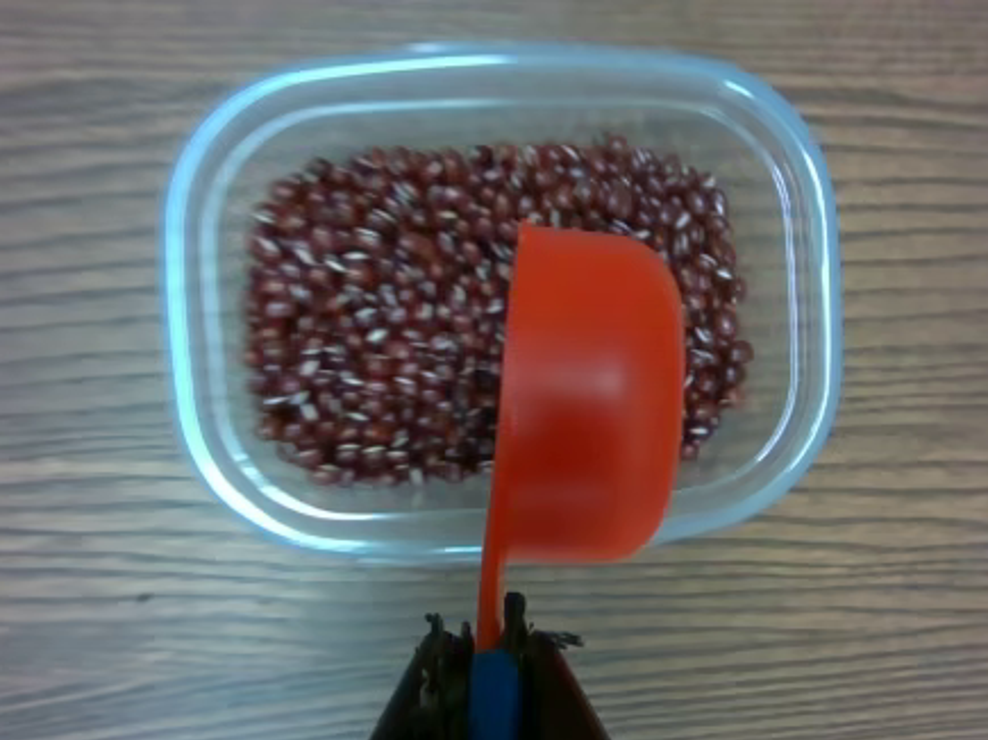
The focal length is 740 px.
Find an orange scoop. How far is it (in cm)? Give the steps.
Position in the image: (591, 407)
Edges: (499, 437), (678, 455)
Span in the image = sqrt((678 - 499)^2 + (455 - 437)^2) = 180 px
True span: about 2.7 cm
Distance from the camera = focal length * true span / span in the image = 740 * 2.7 / 180 = 11.1 cm
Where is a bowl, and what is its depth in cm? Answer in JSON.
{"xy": [464, 94], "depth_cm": 17.1}
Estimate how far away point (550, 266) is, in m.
0.110
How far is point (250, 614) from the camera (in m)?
0.240
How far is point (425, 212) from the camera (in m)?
0.195
